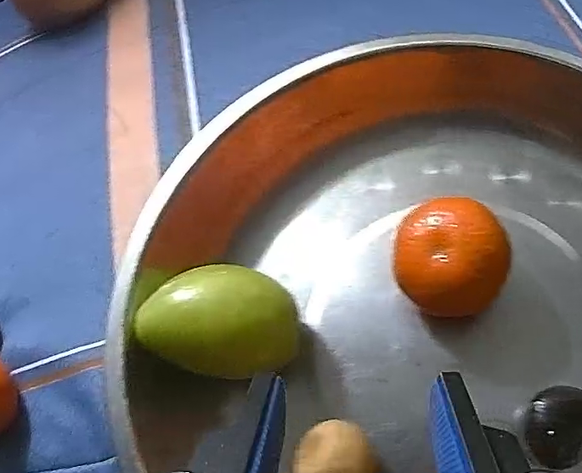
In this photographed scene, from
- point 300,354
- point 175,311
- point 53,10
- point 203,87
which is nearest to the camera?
point 175,311

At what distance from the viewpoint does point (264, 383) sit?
0.115 meters

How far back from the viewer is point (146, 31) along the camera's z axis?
0.275m

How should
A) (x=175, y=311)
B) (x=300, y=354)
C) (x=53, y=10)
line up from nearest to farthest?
1. (x=175, y=311)
2. (x=300, y=354)
3. (x=53, y=10)

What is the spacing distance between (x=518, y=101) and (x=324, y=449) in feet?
0.497

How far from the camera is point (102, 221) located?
224mm

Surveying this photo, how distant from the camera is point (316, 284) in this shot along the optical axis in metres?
0.192

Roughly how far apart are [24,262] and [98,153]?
64 millimetres

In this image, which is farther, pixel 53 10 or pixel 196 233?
pixel 53 10

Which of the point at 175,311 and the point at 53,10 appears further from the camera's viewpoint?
the point at 53,10

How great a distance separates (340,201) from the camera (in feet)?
0.669

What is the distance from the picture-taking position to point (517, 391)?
0.160 meters

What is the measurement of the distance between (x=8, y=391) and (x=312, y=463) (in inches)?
5.02

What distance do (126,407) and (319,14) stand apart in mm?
208

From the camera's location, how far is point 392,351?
6.93 inches

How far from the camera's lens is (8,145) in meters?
0.261

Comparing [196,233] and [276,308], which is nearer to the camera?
[276,308]

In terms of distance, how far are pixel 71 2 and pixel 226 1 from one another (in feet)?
0.326

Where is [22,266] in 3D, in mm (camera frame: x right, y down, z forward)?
(-128, 13, 223)

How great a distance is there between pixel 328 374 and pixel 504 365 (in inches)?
2.43

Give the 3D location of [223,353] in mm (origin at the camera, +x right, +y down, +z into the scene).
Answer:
(-21, 36, 156)

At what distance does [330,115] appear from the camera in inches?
7.98

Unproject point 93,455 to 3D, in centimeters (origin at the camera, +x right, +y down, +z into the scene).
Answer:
(-7.9, 8.3, 17.9)
